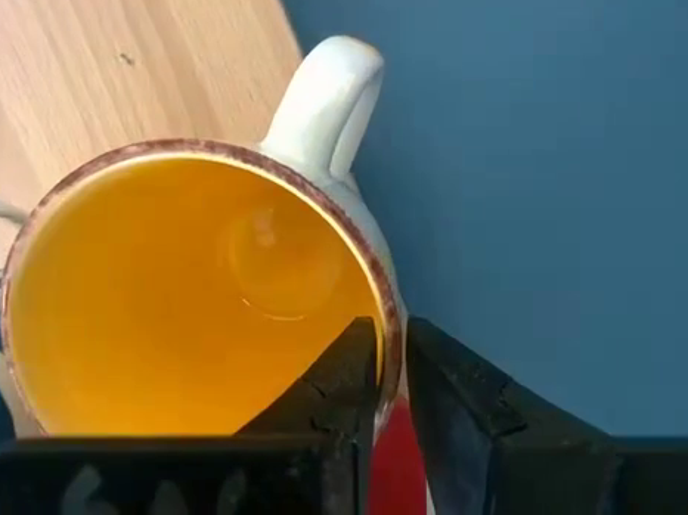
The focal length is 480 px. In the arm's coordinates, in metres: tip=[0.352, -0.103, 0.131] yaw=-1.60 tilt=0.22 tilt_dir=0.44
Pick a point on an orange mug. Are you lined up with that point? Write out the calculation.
Orange mug: pixel (191, 300)
Spot straight below the gripper: (396, 252)
Offset right in the image ≈ -0.060 m
Offset up in the image ≈ 0.000 m
Image right, in the arm's axes = (cos(yaw), sin(yaw)) = (cos(-1.60), sin(-1.60)) = (-0.029, -1.000)
Image up, in the arm's axes = (-sin(yaw), cos(yaw)) = (1.000, -0.029)
Move = offset right * image right + offset up * image up = -0.060 * (-0.029, -1.000) + 0.000 * (1.000, -0.029) = (0.002, 0.060) m
New position = tip + move = (0.352, -0.103) + (0.002, 0.060) = (0.354, -0.043) m
Distance to move = sqrt(0.002^2 + 0.060^2) = 0.060 m
Lined up (within 0.02 m)? 0.060 >= 0.02, so no
